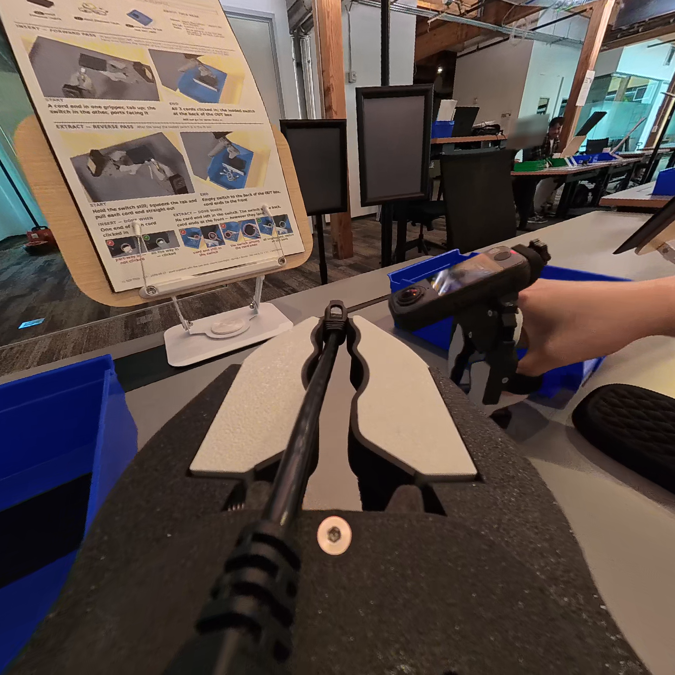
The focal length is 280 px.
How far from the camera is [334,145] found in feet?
3.47

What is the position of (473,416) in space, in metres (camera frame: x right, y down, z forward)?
(0.037, 0.022, 0.078)

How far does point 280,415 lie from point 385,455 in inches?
1.16

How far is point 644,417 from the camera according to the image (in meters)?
0.30

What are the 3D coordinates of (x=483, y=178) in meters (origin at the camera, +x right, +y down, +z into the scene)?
(0.640, -0.697, 1.244)

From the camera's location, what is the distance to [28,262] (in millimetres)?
4462

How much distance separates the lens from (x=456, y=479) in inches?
2.48

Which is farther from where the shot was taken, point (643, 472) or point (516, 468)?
point (643, 472)

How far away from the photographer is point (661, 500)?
0.25 metres

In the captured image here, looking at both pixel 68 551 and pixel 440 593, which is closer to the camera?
pixel 440 593

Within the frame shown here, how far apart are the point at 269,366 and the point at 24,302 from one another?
426.6cm

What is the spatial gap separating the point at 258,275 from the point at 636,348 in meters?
0.61

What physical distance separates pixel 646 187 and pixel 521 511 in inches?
98.51

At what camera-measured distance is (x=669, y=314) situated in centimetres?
20.7

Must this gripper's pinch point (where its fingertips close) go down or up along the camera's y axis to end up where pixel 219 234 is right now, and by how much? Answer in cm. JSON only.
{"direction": "up", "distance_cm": 14.9}

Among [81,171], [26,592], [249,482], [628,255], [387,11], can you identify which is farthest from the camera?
[387,11]

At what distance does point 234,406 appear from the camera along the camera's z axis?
79 millimetres

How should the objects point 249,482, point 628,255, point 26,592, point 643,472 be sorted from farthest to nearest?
1. point 628,255
2. point 643,472
3. point 26,592
4. point 249,482

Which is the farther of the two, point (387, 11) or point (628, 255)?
point (387, 11)

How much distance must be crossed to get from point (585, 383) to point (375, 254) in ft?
10.57

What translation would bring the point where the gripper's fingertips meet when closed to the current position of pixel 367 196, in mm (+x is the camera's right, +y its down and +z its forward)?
(103, -468, 810)

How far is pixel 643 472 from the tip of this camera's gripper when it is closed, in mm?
343

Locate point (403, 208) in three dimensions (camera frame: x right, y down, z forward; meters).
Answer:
(0.598, -1.169, 2.570)

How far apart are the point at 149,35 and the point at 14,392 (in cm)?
49.6

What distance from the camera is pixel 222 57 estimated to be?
1.432 ft

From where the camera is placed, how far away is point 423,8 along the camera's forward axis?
4.34 metres

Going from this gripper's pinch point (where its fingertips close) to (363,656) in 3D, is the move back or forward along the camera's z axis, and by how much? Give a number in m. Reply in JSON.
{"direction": "back", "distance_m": 0.107}
